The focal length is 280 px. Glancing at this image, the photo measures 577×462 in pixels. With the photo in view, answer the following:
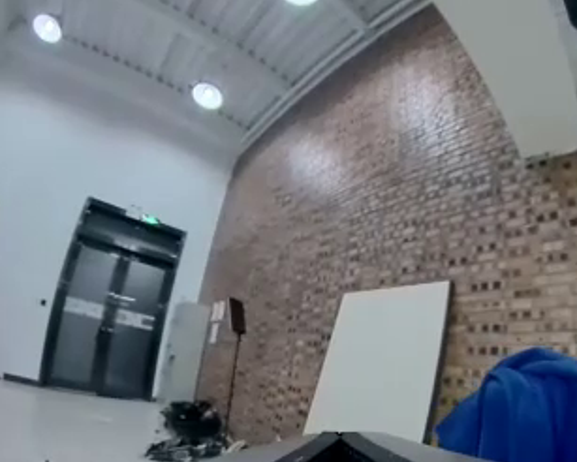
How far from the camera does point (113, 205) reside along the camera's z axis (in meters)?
5.049

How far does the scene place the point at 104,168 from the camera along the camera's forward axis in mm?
5073

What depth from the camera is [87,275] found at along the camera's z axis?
4.597 meters

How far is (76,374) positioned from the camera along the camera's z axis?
399.8 centimetres

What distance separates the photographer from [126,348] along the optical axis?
4625 mm

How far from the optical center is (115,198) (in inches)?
200.57

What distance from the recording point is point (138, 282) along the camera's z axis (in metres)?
5.083

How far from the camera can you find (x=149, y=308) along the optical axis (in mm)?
5051

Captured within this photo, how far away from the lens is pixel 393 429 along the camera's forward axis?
4.048 feet
